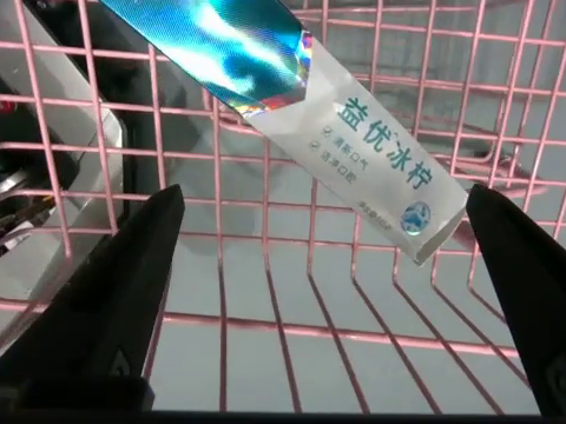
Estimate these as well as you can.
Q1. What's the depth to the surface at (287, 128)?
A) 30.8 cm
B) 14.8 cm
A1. B

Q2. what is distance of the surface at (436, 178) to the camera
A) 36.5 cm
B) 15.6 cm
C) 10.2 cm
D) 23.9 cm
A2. B

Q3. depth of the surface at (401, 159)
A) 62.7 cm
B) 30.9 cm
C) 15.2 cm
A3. C

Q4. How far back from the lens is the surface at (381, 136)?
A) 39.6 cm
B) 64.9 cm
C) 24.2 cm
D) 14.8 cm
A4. D

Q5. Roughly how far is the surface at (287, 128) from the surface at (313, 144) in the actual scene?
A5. 1.2 cm

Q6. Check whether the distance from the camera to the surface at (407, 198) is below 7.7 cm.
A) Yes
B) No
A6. B

